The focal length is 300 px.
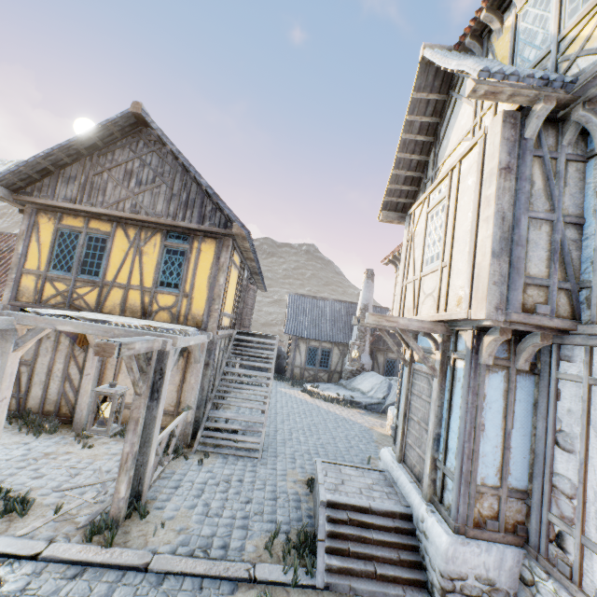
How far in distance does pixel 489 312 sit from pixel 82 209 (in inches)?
396

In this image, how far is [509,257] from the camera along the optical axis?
13.1ft

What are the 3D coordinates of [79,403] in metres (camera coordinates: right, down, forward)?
(-5.76, 2.76, 7.86)

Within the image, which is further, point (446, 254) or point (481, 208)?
point (446, 254)

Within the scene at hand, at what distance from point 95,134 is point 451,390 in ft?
34.7

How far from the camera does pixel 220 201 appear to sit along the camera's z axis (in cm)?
809

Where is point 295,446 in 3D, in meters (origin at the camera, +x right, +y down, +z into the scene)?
(-0.10, 4.47, 9.03)

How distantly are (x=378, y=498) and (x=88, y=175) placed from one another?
10.8 meters

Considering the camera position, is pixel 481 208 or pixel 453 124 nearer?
pixel 481 208

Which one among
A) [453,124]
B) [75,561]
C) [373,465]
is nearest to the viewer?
[75,561]

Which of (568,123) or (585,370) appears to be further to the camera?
(568,123)

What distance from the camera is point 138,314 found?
8.55 metres

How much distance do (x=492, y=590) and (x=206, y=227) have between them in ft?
30.1

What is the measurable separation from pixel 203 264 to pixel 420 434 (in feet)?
22.9

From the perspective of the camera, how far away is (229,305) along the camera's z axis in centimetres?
1059

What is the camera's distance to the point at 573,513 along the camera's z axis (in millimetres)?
3586

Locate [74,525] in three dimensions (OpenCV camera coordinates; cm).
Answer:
(-347, 351, 462)

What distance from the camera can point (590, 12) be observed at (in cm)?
373

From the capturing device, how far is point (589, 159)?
4.07 metres

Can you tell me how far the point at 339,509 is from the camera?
197 inches

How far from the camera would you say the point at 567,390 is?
388 cm

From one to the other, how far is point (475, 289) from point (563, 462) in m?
2.41

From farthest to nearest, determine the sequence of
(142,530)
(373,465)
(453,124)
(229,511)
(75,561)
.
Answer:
(373,465) → (453,124) → (229,511) → (142,530) → (75,561)
